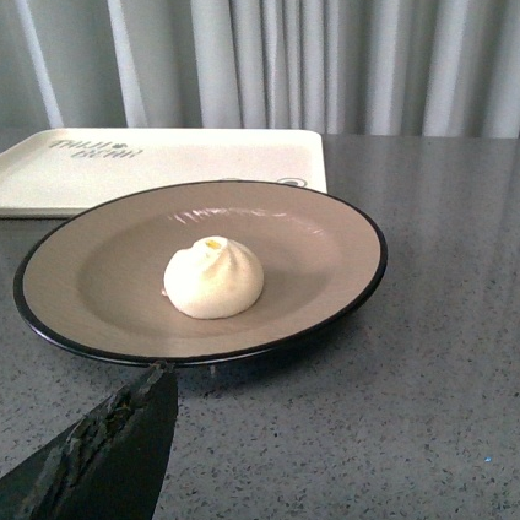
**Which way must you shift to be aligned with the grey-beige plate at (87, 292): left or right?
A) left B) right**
A

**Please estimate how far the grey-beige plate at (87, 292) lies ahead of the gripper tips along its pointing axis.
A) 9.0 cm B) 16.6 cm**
B

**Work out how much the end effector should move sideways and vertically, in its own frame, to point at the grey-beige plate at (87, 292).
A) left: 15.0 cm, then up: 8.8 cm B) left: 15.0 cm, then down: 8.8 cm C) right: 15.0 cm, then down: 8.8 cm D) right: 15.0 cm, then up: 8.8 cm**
B

